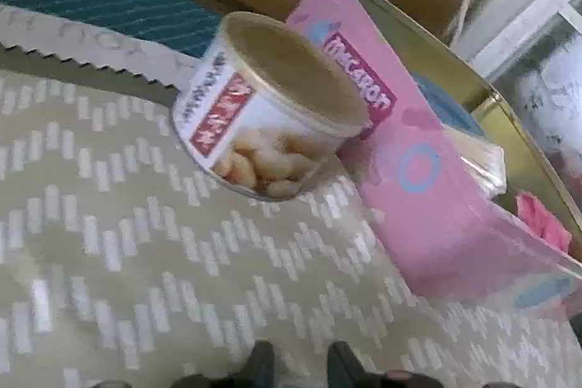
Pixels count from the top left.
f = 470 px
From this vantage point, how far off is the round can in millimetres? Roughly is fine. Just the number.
183
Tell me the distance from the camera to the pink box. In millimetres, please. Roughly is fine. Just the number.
229
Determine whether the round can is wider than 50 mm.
yes
